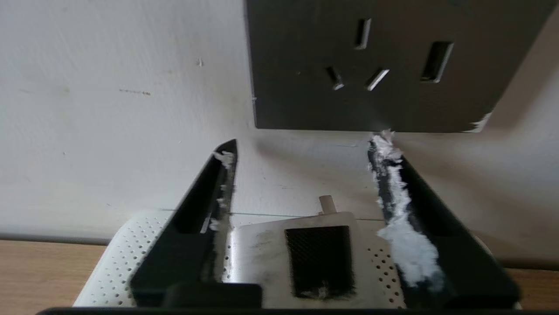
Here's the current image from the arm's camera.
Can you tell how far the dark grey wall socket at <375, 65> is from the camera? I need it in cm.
9.0 cm

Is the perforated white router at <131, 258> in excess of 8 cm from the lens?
yes

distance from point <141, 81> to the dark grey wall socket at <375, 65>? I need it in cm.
8.6 cm

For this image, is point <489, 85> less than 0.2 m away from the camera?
yes

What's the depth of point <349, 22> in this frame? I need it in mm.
80 mm

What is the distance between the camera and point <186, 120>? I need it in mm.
121 mm

